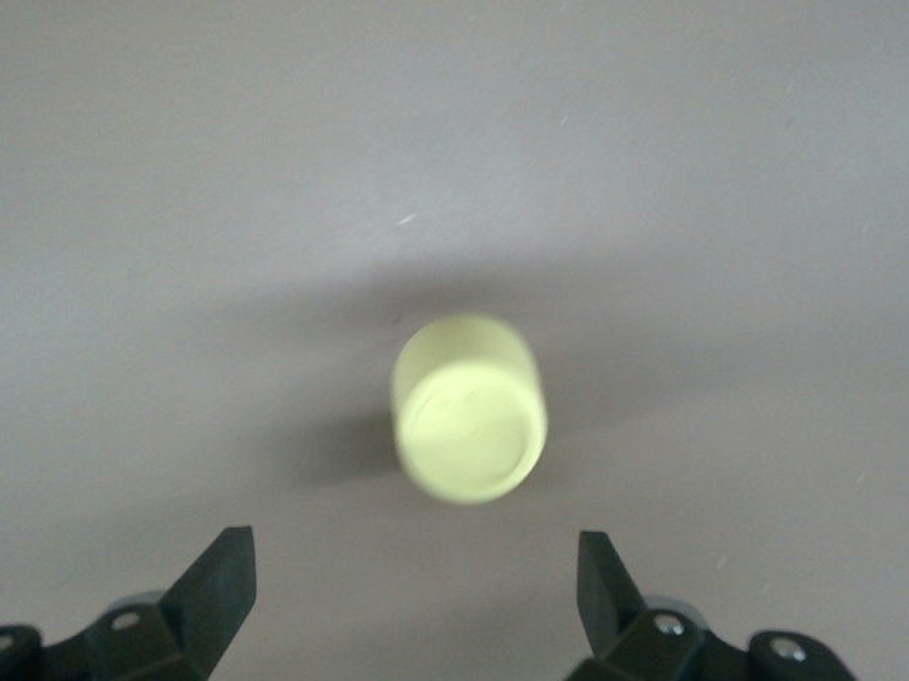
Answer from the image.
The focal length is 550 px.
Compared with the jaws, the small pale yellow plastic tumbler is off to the right.
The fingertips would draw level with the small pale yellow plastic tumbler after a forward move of 5 cm.
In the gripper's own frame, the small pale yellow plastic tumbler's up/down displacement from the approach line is 3 cm up.
